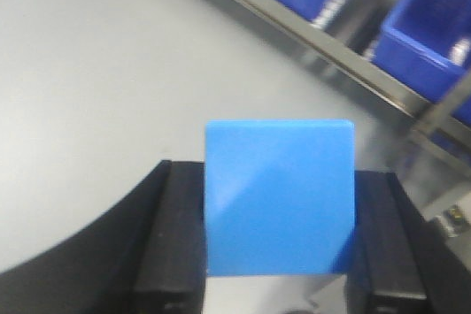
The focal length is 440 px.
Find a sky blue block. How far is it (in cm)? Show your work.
Pixel: (281, 176)
Endpoints: (278, 121), (280, 274)
Apparent size = sqrt((280 - 278)**2 + (274 - 121)**2) = 153 px
Real size ~ 4.1 cm
Distance = focal length * real size / apparent size = 440 * 4.1 / 153 = 11.8 cm
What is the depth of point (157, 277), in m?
0.083
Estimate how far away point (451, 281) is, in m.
0.083
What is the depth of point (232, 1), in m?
1.496
